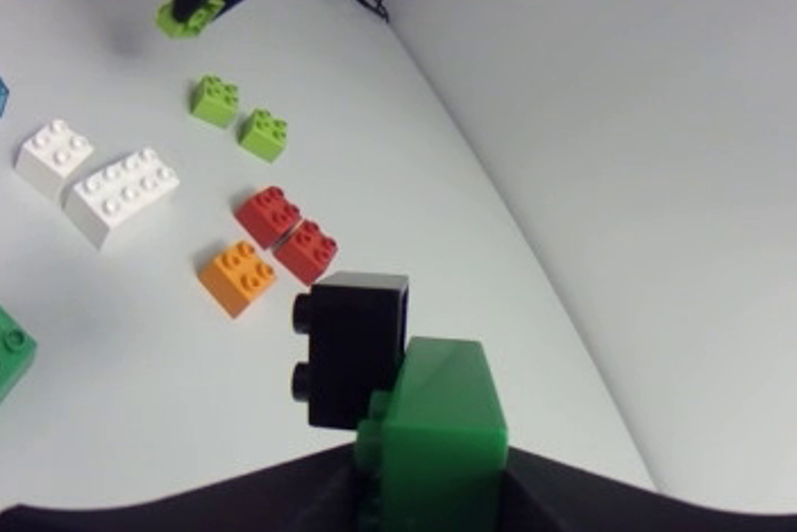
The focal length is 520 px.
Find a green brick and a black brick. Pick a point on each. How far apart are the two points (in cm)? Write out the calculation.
Green brick: pixel (434, 414), depth ≈ 8.2 cm
Black brick: pixel (348, 351), depth ≈ 10.7 cm
Gap across the image ≈ 2.0 cm
Depth gap = 10.7 − 8.2 = 2.5 cm
Total distance = √(gap across the image² + depth gap²) = √(2.0² + 2.5²) = 3.2 cm
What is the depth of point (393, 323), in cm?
10.6
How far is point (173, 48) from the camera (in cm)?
34.6
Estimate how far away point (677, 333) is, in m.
0.660
